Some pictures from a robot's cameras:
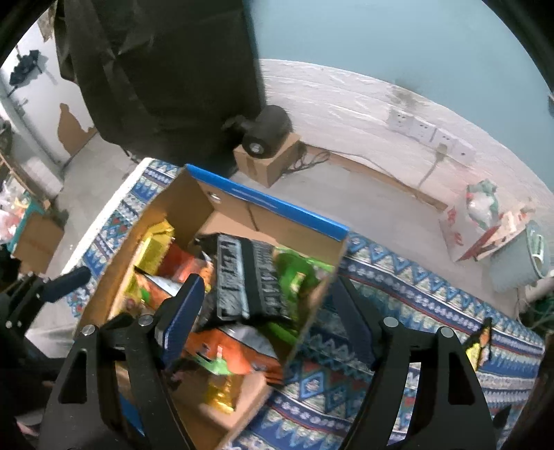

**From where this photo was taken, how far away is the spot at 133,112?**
44.0 cm

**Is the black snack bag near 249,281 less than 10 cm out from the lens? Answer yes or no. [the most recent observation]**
no

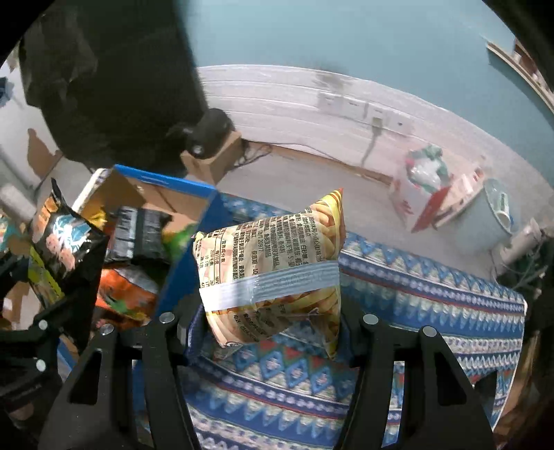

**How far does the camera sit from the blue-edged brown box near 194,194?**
25.8 cm

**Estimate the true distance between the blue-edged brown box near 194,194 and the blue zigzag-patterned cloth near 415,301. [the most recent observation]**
34.8 cm

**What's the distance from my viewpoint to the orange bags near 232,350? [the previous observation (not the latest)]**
15.8 cm

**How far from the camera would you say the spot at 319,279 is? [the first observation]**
27.3 cm

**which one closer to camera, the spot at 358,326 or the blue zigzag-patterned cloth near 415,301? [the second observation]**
the spot at 358,326

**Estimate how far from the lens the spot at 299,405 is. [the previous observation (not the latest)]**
19.0 cm

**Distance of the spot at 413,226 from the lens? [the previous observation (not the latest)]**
68.1 cm

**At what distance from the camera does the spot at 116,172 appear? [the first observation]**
109.6 cm

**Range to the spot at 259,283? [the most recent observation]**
7.6 cm

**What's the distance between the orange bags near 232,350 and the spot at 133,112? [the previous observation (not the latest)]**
60.5 cm

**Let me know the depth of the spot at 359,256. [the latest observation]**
28.0 cm

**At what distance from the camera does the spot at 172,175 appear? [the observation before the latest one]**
41.1 cm

